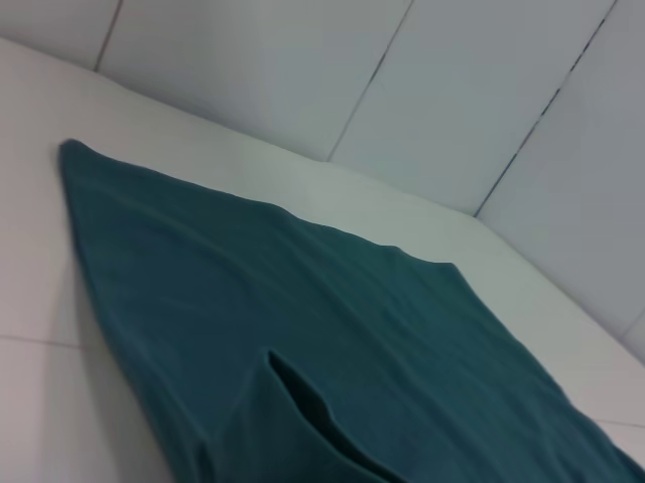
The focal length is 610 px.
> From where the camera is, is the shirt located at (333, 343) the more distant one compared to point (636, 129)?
no
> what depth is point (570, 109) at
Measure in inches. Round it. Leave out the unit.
45
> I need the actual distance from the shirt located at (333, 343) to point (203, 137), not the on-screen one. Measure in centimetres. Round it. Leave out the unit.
43
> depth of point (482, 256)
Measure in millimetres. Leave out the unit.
1010
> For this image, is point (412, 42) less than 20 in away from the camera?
no
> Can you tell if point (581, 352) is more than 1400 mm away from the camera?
no
